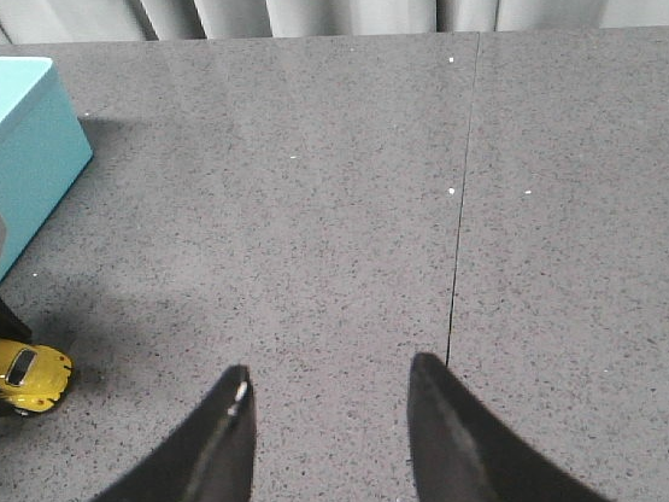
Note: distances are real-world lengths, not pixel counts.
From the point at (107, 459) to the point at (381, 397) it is 0.177 meters.
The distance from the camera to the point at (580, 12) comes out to 0.616 meters.
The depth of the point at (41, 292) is 0.475 meters.
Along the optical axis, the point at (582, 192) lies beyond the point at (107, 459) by 0.083 meters.
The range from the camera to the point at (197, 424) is 0.088 meters.
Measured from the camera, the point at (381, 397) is 0.379 meters away.
